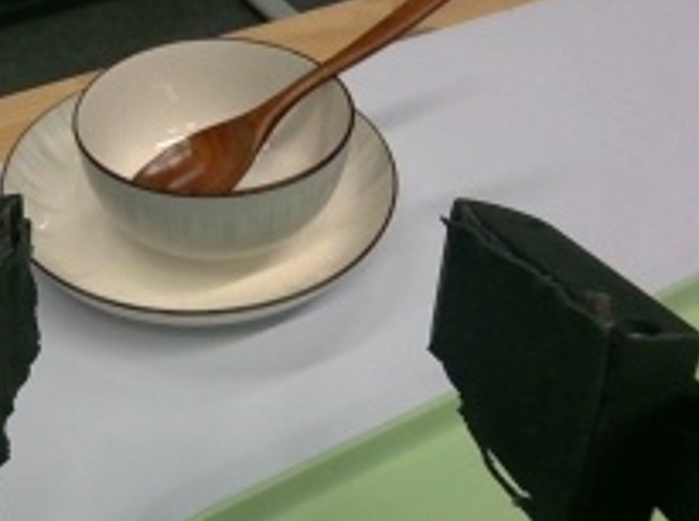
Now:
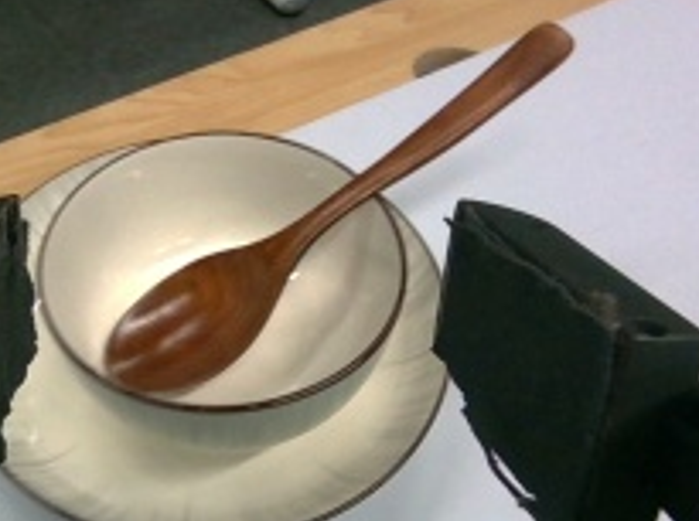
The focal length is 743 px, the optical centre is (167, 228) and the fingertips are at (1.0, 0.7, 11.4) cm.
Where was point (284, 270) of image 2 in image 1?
[264, 131]
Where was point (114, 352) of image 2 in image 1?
[139, 182]
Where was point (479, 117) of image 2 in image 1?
[418, 17]
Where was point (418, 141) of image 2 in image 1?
[369, 38]
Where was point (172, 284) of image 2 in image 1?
[178, 146]
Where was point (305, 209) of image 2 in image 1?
[280, 88]
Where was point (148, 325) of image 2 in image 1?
[162, 170]
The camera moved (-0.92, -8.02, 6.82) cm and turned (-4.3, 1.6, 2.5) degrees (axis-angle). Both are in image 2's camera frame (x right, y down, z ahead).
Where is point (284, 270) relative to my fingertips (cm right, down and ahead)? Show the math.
Same point in image 1: (264, 131)
Lens distortion: small
With the camera's turn undone = (264, 131) rotated by (4.3, -1.6, -2.5) degrees = (238, 70)
Parallax in y = 70 - 270 = -200 px
Pixels from centre = 70 - 228 = -158 px
Depth = (focal length · move down - pixels from centre · move ahead) / parallax = (743 · (-8.02) - (-158) · 6.82) / (-200) = (-5958.86 - (-1077.56)) / (-200) = -4881.3 / (-200) = 24.4 cm
Right of the camera = (x - centre x) · depth / focal length = (284 - 167) · 24.4 / 743 = 3.8 cm
Down from the camera = (y - centre y) · depth / focal length = (270 - 228) · 24.4 / 743 = 1.4 cm
Offset = (right, down, depth) - fingertips = (3.8, 1.4, 24.4) - (1.0, 0.7, 11.4) = (2.8, 0.7, 13.0) cm
If I closed now, would that point be between the fingertips? no
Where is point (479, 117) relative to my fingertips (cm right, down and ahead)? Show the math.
Same point in image 1: (418, 17)
Lens distortion: small
With the camera's turn undone = (418, 17) rotated by (4.3, -1.6, -2.5) degrees = (390, -53)
Parallax in y = -53 - 117 = -170 px
Pixels from centre = -53 - 228 = -281 px
Depth = (focal length · move down - pixels from centre · move ahead) / parallax = (743 · (-8.02) - (-281) · 6.82) / (-170) = (-5958.86 - (-1916.42)) / (-170) = -4042.44 / (-170) = 23.8 cm
Right of the camera = (x - centre x) · depth / focal length = (479 - 167) · 23.8 / 743 = 10.0 cm
Down from the camera = (y - centre y) · depth / focal length = (117 - 228) · 23.8 / 743 = -3.6 cm
Offset = (right, down, depth) - fingertips = (10.0, -3.6, 23.8) - (1.0, 0.7, 11.4) = (9.0, -4.3, 12.4) cm
If I closed now, would that point be between the fingertips? no
